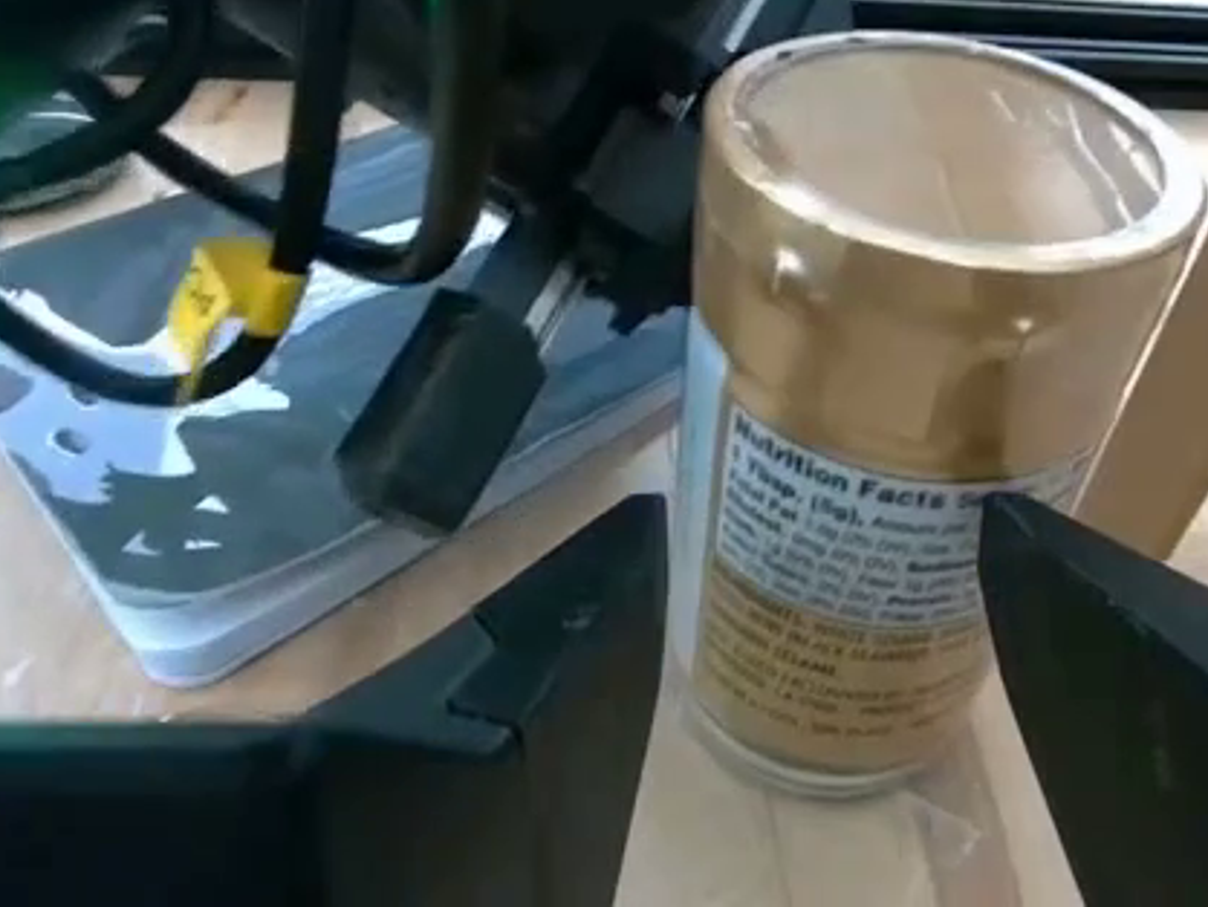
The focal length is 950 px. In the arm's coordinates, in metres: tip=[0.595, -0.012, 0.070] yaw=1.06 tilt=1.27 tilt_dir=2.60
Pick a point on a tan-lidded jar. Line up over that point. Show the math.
Tan-lidded jar: at (906, 417)
Going straight down, the gripper lands at: (773, 844)
Gap right in the picture ≈ 0.007 m
Gap up in the picture ≈ 0.008 m
Picture right, in the arm's axes = (cos(yaw), sin(yaw)) = (cos(1.06), sin(1.06)) = (0.489, 0.872)
Picture up, in the arm's axes = (-sin(yaw), cos(yaw)) = (-0.872, 0.489)
Move = gap right × picture right + gap up × picture up = 0.007 × (0.489, 0.872) + 0.008 × (-0.872, 0.489) = (-0.004, 0.010) m
New position = tip + move = (0.595, -0.012) + (-0.004, 0.010) = (0.591, -0.002) m
Length of the move = √((-0.004)² + 0.010²) = 0.011 m
Lined up already (within 0.02 m)? 0.011 < 0.02, so yes
